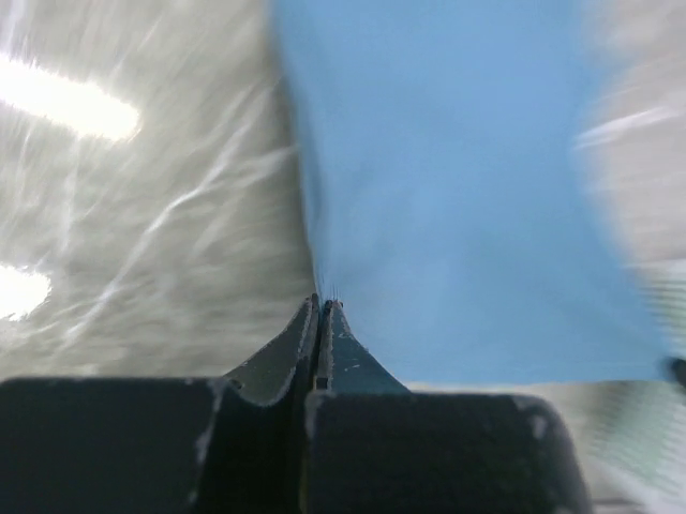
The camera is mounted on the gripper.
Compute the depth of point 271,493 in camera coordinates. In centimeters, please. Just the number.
6.0
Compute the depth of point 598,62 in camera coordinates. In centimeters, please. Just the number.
37.1
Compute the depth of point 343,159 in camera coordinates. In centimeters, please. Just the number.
29.0
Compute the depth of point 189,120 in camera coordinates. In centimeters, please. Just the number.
25.5
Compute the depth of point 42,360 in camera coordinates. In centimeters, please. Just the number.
23.8
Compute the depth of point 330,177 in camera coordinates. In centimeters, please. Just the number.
28.9
